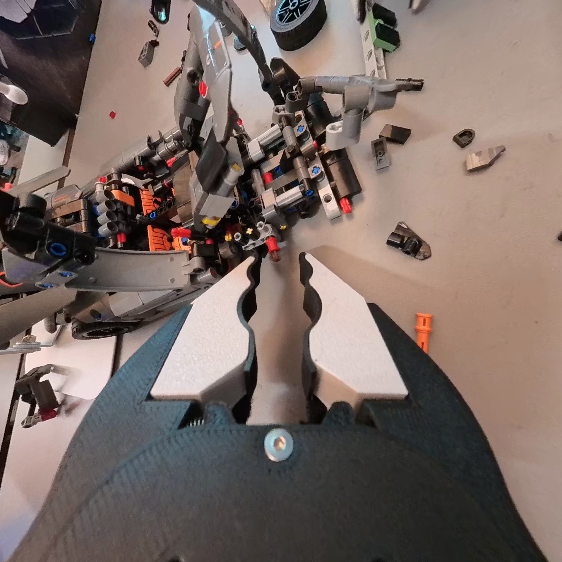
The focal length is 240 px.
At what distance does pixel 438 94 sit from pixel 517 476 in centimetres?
19.2

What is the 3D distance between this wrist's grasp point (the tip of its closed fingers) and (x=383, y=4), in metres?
0.188

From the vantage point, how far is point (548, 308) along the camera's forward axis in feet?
0.331

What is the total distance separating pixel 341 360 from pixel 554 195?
0.418ft

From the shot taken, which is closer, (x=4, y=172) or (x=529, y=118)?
(x=529, y=118)

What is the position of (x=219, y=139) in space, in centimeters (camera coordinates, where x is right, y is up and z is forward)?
(-2.3, 5.3, 8.7)

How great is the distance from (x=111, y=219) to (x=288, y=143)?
0.124 metres

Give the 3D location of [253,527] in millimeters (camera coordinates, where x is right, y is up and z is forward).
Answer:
(-5, -41, 39)

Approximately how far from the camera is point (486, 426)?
10.3 cm

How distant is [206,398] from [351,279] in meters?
0.103

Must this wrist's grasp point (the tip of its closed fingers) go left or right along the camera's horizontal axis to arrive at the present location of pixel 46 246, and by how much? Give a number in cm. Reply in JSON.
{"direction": "left", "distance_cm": 8.4}

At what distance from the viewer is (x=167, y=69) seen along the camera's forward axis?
0.267 metres

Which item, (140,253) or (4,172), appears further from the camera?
(4,172)

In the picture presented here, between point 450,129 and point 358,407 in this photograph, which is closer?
point 358,407

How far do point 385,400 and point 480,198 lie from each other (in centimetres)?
11.8

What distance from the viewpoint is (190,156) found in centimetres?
14.1

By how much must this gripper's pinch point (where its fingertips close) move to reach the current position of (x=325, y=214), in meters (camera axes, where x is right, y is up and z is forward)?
(0.029, 0.028, 0.002)

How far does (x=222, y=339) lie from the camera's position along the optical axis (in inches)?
3.08

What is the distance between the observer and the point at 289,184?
0.153m

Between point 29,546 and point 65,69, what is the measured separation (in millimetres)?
537

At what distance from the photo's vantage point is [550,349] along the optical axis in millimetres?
98

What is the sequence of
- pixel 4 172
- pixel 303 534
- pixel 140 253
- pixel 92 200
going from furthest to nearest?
pixel 4 172 > pixel 92 200 > pixel 140 253 > pixel 303 534

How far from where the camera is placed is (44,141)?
1.293 ft

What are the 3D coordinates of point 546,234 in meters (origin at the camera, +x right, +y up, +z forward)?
(0.118, 0.021, 0.105)

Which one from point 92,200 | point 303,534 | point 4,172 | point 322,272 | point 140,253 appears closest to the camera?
point 303,534

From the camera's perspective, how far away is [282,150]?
0.518 ft

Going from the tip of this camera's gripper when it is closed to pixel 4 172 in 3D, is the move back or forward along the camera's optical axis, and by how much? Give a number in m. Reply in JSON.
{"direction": "forward", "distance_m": 2.603}
